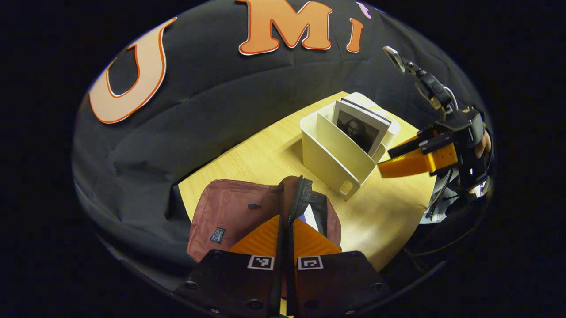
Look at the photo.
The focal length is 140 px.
| farther from lens, the surface at column 193, row 194 or the surface at column 282, row 134 | the surface at column 282, row 134 |
| lens-to-surface at column 258, row 67 distance | 321 mm |
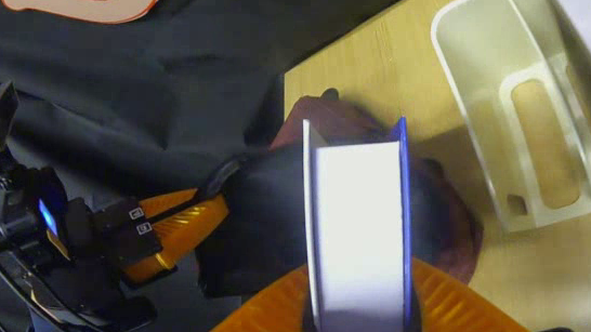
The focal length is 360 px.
| farther from lens, the surface at column 68, row 36 or the surface at column 565, row 244 | the surface at column 68, row 36 |
| lens-to-surface at column 469, row 45 distance | 312 mm |
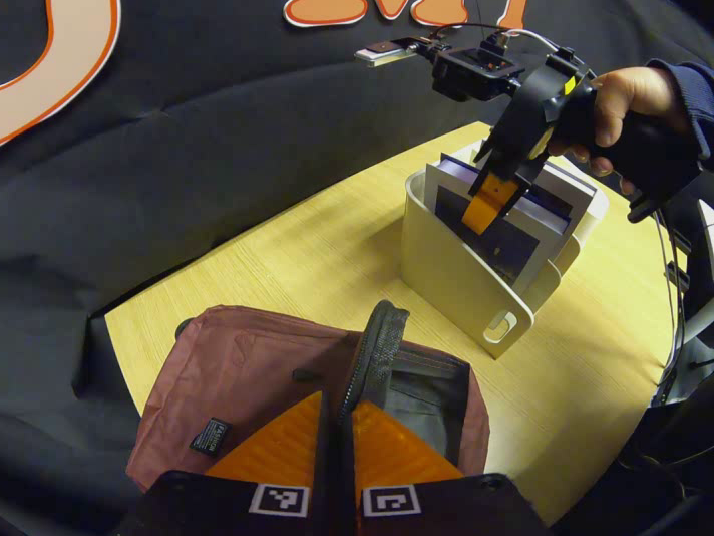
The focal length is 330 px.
| farther from lens, the surface at column 110, row 403 or the surface at column 146, row 78 | the surface at column 110, row 403 |
| lens-to-surface at column 351, row 278 distance | 524 mm |
